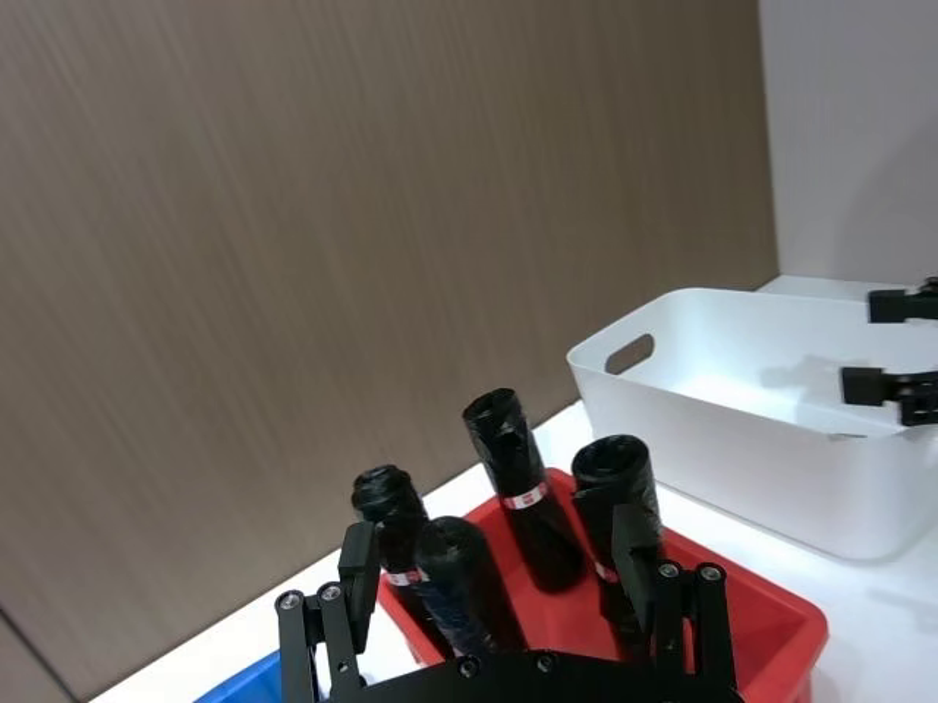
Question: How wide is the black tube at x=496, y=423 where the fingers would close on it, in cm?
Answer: 3.5

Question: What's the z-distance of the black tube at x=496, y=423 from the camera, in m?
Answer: 0.400

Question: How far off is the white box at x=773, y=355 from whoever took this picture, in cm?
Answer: 58.1

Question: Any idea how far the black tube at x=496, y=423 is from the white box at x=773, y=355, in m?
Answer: 0.343

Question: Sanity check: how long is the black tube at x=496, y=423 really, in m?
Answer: 0.160

